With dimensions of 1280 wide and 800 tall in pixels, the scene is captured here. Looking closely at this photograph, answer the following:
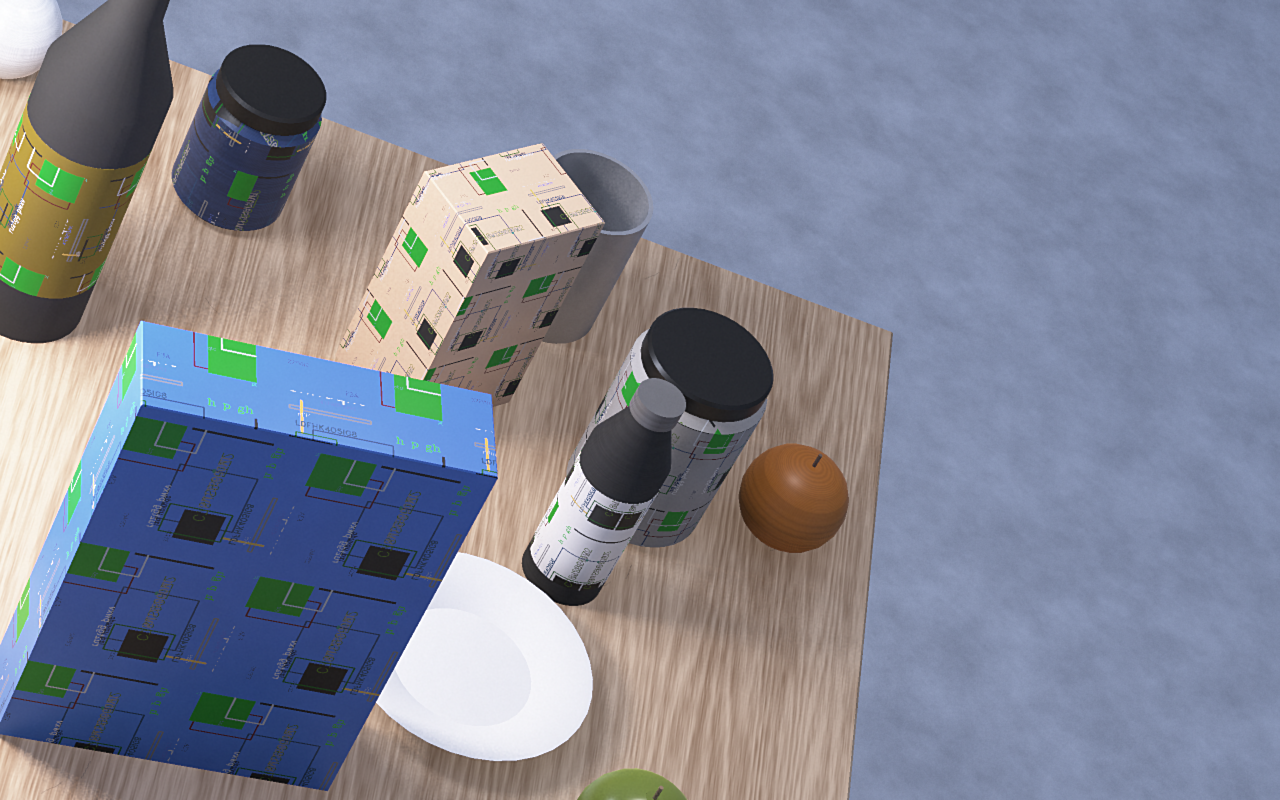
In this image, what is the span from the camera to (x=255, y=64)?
8.149ft

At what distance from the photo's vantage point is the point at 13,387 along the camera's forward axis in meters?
2.369

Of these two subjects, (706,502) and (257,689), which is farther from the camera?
(706,502)

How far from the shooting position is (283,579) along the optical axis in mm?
2118

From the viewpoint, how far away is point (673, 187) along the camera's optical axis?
3.706 meters

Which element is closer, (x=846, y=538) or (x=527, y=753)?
(x=527, y=753)

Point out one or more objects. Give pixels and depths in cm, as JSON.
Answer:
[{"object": "plate", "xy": [491, 668], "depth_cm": 235.9}, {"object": "bottle", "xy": [605, 496], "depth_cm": 235.5}]

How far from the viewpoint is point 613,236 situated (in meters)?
2.505

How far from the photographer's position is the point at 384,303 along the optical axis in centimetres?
243.7

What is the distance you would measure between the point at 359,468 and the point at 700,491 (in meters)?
0.425

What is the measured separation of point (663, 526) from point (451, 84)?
1.291 meters

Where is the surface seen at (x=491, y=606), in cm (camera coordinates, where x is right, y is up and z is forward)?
(-8.8, -12.2, 238.6)

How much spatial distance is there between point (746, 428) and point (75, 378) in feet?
1.308

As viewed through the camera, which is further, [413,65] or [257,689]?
[413,65]

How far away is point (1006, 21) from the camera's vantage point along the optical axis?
407.8 cm

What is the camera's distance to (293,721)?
2.206 metres

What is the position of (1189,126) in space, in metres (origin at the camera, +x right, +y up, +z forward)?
(0.553, 0.275, 4.077)

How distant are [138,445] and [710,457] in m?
0.484
